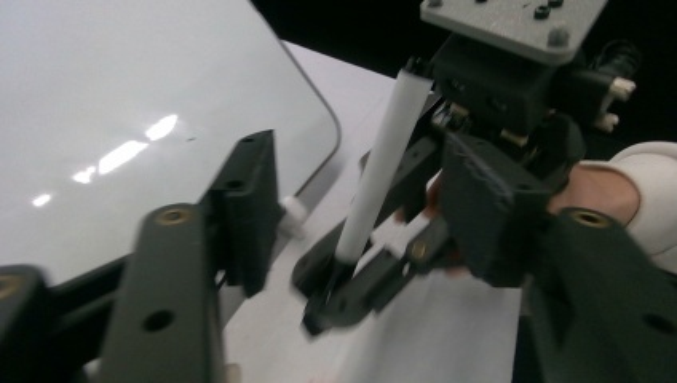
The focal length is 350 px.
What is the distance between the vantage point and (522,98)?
0.472 ft

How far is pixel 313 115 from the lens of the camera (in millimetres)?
319

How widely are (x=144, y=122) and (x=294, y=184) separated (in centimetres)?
11.4

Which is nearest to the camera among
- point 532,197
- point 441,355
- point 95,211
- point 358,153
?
point 532,197

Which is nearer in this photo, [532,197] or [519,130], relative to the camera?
[532,197]

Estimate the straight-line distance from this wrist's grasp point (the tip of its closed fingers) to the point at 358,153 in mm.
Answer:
273

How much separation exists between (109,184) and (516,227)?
7.87 inches

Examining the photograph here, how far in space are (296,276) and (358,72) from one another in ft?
1.40

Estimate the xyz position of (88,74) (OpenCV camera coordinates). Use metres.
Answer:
(-0.144, -0.068, 0.198)

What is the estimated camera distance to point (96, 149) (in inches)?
7.46

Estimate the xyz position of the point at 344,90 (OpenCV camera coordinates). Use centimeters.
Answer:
(0.7, -13.8, 47.2)

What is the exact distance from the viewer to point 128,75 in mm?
213

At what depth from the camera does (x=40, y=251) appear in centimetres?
16.2

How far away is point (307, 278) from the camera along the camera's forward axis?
5.89 inches

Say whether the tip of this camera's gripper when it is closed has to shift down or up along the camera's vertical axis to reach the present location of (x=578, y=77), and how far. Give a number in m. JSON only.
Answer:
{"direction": "up", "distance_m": 0.045}

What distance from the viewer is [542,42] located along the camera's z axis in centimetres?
13.2

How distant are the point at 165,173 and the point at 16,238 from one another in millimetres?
75

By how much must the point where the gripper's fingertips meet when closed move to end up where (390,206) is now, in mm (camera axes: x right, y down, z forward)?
(20, 12, 59)

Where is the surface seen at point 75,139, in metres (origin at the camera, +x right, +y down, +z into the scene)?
(-0.141, -0.028, 0.184)

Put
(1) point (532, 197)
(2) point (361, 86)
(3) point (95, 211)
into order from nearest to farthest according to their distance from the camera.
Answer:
(1) point (532, 197)
(3) point (95, 211)
(2) point (361, 86)

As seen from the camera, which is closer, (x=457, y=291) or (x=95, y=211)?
(x=95, y=211)

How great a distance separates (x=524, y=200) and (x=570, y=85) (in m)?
0.11

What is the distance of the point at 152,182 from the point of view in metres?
0.20

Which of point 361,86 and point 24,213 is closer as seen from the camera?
point 24,213

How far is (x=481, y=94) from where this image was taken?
156 mm

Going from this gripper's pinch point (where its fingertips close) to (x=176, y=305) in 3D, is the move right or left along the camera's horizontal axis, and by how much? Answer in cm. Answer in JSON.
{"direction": "left", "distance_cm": 3.0}

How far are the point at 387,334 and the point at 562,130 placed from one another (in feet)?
0.55
